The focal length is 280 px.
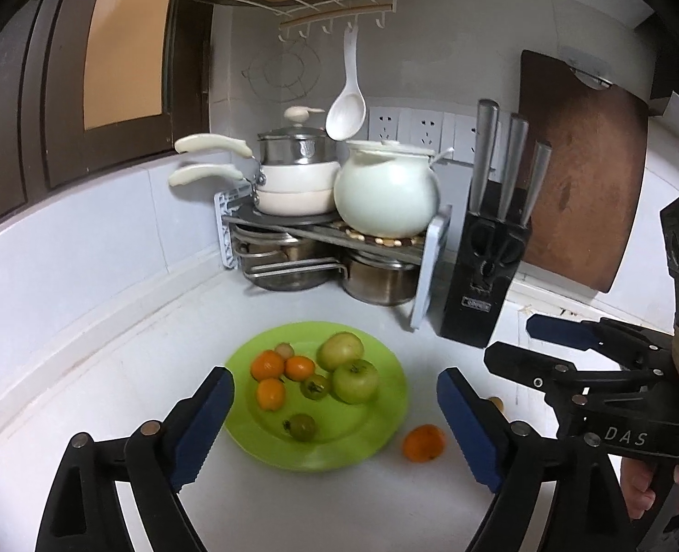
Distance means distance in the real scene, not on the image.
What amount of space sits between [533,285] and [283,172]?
0.511m

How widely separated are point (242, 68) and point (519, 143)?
1.632ft

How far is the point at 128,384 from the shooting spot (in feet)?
0.935

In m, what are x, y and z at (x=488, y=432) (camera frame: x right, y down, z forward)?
(0.044, 0.045, 0.066)

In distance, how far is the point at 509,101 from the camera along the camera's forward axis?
35.7 centimetres

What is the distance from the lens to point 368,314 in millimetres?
454

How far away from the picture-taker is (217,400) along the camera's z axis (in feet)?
0.296

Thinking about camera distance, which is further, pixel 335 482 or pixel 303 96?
pixel 303 96

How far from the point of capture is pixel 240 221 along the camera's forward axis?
46.9cm

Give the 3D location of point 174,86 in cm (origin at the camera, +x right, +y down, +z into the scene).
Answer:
(-31.5, -37.5, 39.1)

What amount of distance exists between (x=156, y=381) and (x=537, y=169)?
51.1 centimetres

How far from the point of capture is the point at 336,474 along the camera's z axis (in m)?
0.222

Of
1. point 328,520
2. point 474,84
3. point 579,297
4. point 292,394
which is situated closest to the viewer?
point 328,520

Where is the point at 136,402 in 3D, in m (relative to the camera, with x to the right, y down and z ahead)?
(-0.257, 0.155, 0.263)

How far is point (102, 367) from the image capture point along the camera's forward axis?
300 mm

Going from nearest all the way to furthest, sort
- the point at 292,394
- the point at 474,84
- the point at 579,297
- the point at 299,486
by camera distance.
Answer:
the point at 299,486 < the point at 292,394 < the point at 474,84 < the point at 579,297

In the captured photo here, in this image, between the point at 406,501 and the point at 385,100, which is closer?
the point at 406,501

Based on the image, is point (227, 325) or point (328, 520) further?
point (227, 325)

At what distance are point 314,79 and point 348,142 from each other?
0.730 feet

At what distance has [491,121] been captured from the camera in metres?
0.219

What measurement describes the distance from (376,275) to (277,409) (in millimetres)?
255

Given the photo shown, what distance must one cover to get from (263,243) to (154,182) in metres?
0.221

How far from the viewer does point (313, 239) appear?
0.458 metres
